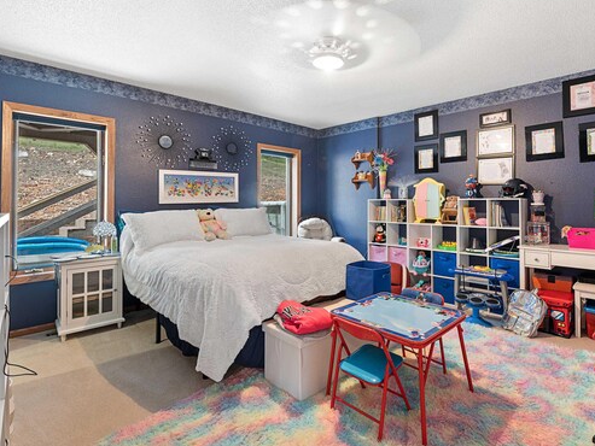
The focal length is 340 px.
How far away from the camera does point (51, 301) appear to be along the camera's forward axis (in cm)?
350

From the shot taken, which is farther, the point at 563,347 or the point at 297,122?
the point at 297,122

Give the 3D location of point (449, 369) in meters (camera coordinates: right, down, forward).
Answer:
(1.12, 1.07, 2.42)

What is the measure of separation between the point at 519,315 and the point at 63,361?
3.99m

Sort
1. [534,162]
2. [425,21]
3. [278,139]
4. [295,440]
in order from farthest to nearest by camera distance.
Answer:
[278,139] > [534,162] > [425,21] > [295,440]

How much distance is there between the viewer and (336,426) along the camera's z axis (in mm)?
1877

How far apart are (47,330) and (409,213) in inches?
163

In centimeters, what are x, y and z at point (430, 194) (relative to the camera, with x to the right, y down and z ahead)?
(175, -37, 424)

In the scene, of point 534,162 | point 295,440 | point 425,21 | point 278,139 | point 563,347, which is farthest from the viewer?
point 278,139

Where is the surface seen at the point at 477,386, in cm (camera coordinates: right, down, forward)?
(121, 109, 220)

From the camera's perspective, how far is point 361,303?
6.95 feet

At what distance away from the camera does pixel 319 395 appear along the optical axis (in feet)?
7.13

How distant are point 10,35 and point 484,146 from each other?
185 inches

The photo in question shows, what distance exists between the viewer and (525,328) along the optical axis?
3.03 meters

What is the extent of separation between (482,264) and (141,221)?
3.79m

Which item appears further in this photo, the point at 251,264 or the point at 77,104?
the point at 77,104

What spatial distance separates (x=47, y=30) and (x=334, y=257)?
286 centimetres

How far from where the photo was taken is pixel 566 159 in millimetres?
3296

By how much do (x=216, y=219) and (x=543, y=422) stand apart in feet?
10.9

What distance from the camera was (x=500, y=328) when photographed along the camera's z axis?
3.22 metres

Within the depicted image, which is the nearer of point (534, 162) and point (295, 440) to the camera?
point (295, 440)

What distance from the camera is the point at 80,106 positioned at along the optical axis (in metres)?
3.60

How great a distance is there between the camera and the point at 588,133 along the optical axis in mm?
3136
